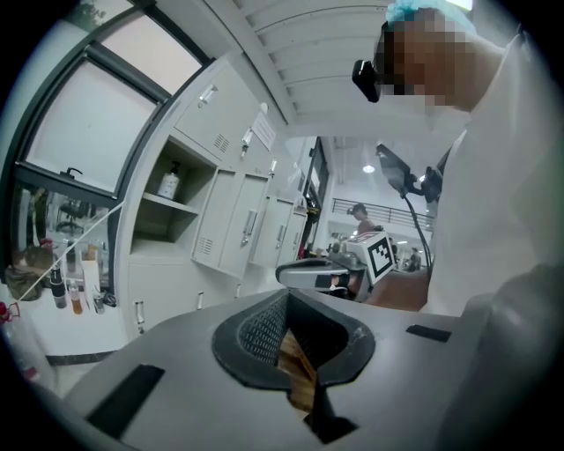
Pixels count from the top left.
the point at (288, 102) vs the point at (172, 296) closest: The point at (172, 296).
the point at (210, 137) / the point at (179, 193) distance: 0.389 m.
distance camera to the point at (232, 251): 0.535 m.
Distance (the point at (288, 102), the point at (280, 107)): 0.135 m.
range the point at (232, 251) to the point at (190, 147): 0.464 m.
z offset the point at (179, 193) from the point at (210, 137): 0.173 m.
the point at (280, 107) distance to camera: 1.420 m.
